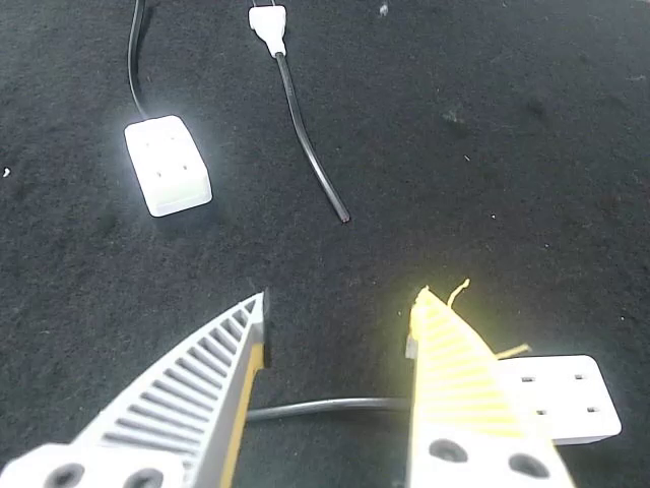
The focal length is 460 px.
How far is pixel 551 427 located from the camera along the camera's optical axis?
0.537 ft

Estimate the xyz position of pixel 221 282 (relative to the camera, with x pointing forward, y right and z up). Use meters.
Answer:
(0.206, -0.040, -0.020)

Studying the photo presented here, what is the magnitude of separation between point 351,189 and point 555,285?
10.9 centimetres

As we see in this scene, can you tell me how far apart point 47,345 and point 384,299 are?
0.460 ft

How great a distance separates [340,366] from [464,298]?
0.07 m

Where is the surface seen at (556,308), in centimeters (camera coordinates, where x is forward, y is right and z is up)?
(21.4, 11.2, -3.3)

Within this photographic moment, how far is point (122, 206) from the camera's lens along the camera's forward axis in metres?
0.22

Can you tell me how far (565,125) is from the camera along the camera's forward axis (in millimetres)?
288

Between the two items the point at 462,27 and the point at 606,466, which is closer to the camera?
the point at 606,466

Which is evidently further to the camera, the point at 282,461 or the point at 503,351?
the point at 503,351

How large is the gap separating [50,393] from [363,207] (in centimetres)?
15.8

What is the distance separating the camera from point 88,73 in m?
0.27

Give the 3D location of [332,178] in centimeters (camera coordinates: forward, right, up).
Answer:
(24.7, 1.1, 3.2)

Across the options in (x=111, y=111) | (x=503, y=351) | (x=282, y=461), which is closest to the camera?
(x=282, y=461)

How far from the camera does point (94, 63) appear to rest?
11.01 inches

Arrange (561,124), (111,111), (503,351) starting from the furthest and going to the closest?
(561,124)
(111,111)
(503,351)

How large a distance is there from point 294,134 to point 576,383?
0.18 m

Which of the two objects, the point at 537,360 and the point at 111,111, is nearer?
the point at 537,360

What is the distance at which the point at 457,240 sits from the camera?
231mm

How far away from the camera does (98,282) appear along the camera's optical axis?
200 mm

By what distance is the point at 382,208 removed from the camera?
0.780ft

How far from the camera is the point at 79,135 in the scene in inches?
9.68

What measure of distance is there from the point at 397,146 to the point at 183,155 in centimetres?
12.1
